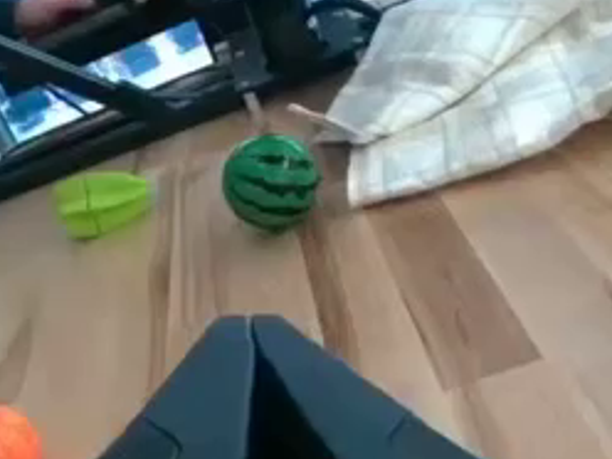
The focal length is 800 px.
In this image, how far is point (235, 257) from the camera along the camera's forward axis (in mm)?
498

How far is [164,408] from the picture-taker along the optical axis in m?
0.08

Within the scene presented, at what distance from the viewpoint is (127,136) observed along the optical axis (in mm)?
745

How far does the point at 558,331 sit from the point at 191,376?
300 mm

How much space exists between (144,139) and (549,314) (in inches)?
18.71

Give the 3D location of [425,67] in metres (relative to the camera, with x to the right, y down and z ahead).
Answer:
(0.080, -0.113, 0.577)

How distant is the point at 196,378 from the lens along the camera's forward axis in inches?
3.32

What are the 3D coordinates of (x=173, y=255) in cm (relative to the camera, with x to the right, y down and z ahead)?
(-8.9, 1.7, 52.8)

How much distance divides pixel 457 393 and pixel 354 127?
0.26m

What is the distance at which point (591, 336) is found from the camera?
0.35m

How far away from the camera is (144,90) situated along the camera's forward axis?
767mm

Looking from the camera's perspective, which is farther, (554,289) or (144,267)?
(144,267)

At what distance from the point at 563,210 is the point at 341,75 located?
0.33 m

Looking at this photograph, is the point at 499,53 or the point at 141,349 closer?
the point at 141,349

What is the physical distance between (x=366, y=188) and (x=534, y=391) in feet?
0.66

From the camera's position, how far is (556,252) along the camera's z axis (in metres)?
0.41

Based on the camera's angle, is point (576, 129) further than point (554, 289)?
Yes

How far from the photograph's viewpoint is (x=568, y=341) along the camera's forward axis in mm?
354

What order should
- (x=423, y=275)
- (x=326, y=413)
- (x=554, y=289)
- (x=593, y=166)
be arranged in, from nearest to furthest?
(x=326, y=413), (x=554, y=289), (x=423, y=275), (x=593, y=166)

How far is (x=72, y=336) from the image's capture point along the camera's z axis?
1.563 ft

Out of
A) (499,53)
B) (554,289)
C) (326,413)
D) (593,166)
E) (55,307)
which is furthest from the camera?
(499,53)

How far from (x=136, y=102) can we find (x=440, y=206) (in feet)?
1.21

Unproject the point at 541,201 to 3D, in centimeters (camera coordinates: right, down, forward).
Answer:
(12.2, -1.5, 45.0)
